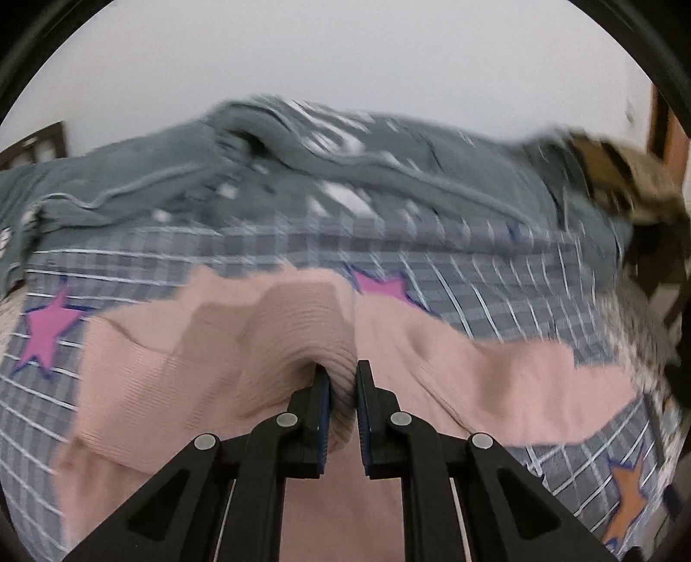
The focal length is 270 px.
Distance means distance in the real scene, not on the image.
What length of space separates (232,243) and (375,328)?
21.1 cm

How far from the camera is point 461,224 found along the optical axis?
33.9cm

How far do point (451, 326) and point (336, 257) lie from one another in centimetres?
16.8

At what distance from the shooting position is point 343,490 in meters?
0.147

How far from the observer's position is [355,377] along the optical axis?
0.101 metres

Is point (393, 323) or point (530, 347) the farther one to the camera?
point (393, 323)

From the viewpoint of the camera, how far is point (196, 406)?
0.571 feet

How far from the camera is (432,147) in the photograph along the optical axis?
40.6 cm

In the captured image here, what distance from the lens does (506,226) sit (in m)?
0.345

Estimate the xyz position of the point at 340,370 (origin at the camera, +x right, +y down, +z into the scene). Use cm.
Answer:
(0.0, 2.7, 10.0)

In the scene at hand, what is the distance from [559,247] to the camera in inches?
14.29

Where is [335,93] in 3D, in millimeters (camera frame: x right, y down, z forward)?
(-14, -529, 528)

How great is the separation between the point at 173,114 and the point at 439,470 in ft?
2.918

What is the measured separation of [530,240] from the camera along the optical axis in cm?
34.1

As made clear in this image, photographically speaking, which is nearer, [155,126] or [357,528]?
[357,528]

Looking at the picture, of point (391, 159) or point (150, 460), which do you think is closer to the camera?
point (150, 460)

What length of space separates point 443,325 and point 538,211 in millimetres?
333
